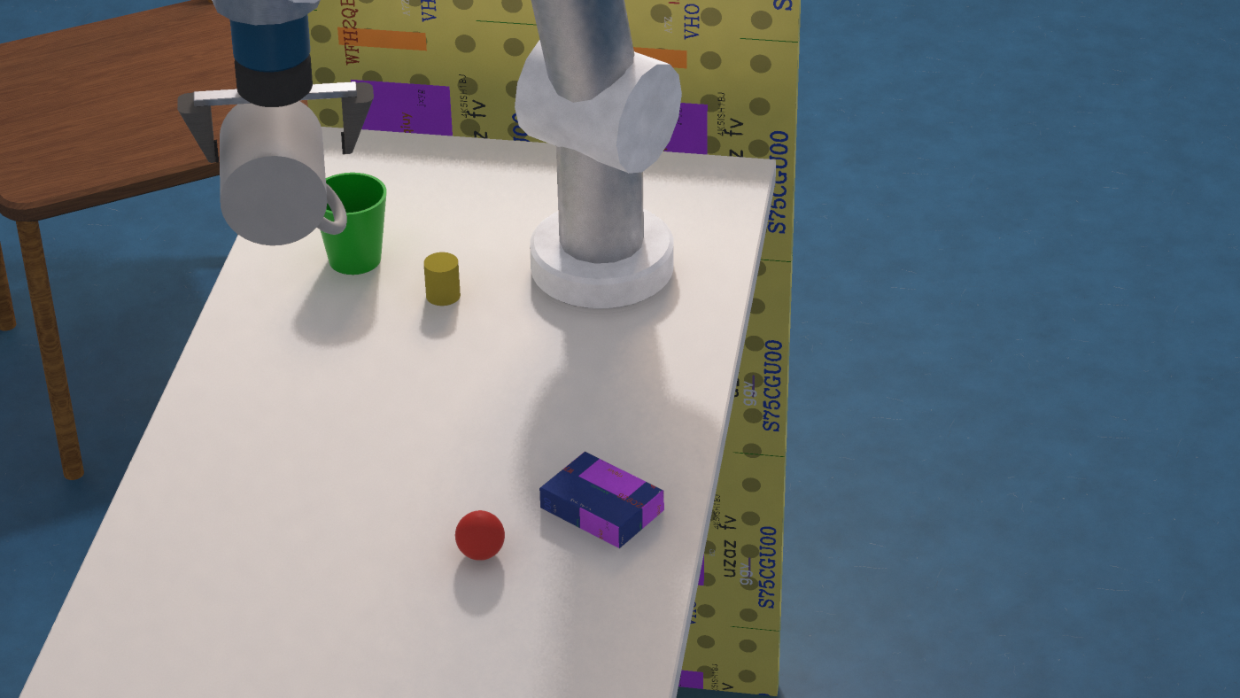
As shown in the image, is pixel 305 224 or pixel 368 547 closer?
pixel 305 224

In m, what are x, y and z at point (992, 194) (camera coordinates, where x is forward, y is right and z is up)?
(4.103, 0.590, 0.245)

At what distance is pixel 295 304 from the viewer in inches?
95.97

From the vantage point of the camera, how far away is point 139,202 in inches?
162.16

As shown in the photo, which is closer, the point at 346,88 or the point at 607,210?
the point at 346,88

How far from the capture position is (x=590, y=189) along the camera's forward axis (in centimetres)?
237.3

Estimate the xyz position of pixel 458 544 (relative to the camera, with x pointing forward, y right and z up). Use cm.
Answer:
(213.4, -13.3, -16.1)

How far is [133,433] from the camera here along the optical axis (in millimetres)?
3656

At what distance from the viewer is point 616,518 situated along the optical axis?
2152mm

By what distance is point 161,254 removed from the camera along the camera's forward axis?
157.62 inches

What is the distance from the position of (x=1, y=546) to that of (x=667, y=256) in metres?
1.398

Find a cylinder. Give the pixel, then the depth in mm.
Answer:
[442, 278], 2413 mm

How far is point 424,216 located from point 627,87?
34.0cm

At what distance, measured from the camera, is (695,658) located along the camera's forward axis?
3208 mm

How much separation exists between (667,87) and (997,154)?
1939 millimetres

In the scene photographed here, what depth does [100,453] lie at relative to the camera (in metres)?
3.621

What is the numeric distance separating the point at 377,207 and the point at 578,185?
19.9 cm

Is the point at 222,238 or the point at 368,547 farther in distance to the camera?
the point at 222,238

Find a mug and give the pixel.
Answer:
(275, 174)
